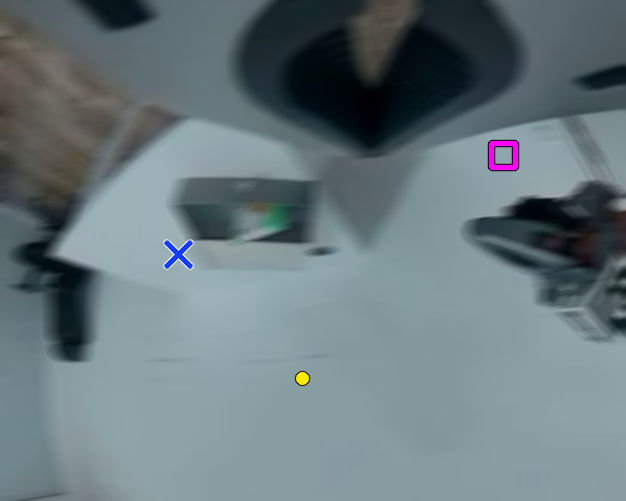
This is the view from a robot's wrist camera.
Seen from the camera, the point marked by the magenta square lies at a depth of 619 mm.
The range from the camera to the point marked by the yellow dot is 672 mm.
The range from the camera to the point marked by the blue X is 628 mm.
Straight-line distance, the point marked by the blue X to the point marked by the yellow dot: 504 mm.
